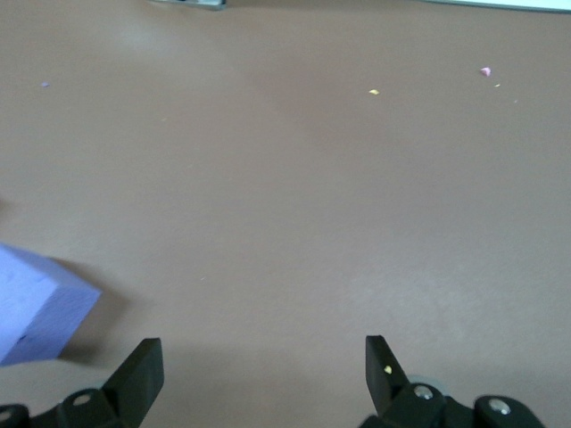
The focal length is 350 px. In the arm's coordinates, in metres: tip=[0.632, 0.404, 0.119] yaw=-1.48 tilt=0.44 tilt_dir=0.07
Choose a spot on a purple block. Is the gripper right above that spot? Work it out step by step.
Purple block: pixel (46, 300)
Where the gripper would land: (272, 337)
Offset right in the image ≈ -0.146 m
Offset up in the image ≈ 0.024 m
Image right, in the arm's axes = (cos(yaw), sin(yaw)) = (cos(-1.48), sin(-1.48)) = (0.091, -0.996)
Image up, in the arm's axes = (-sin(yaw), cos(yaw)) = (0.996, 0.091)
Move = offset right · image right + offset up · image up = -0.146 · (0.091, -0.996) + 0.024 · (0.996, 0.091) = (0.011, 0.148) m
Goal = tip + move = (0.632, 0.404) + (0.011, 0.148) = (0.643, 0.552) m
Distance to move = √(0.011² + 0.148²) = 0.148 m
Lined up (within 0.02 m)? 0.148 ≥ 0.02, so no
